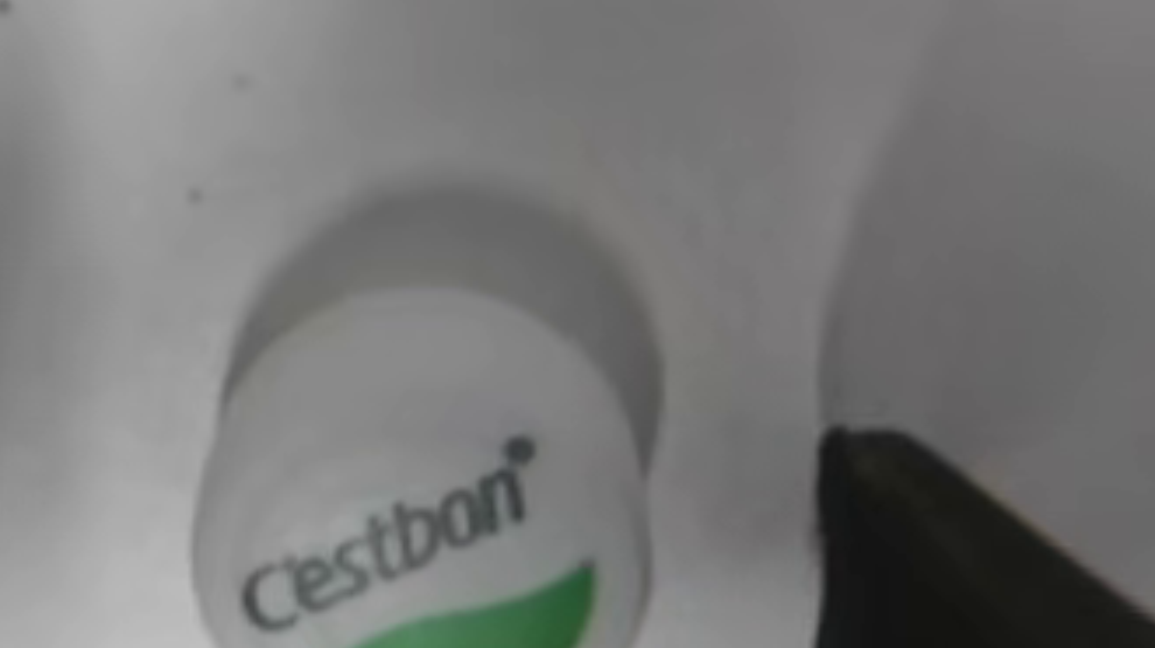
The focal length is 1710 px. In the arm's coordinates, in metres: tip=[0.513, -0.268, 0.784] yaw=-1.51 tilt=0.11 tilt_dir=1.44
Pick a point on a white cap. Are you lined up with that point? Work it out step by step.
White cap: at (435, 516)
Spot straight below the gripper: (338, 583)
Offset right in the image ≈ 0.007 m
Offset up in the image ≈ 0.009 m
Image right, in the arm's axes = (cos(yaw), sin(yaw)) = (cos(-1.51), sin(-1.51)) = (0.061, -0.998)
Image up, in the arm's axes = (-sin(yaw), cos(yaw)) = (0.998, 0.061)
Move = offset right × image right + offset up × image up = 0.007 × (0.061, -0.998) + 0.009 × (0.998, 0.061) = (0.009, -0.006) m
New position = tip + move = (0.513, -0.268) + (0.009, -0.006) = (0.522, -0.274) m
Distance to move = √(0.009² + (-0.006)²) = 0.011 m
Lined up (within 0.02 m)? 0.011 < 0.02, so yes
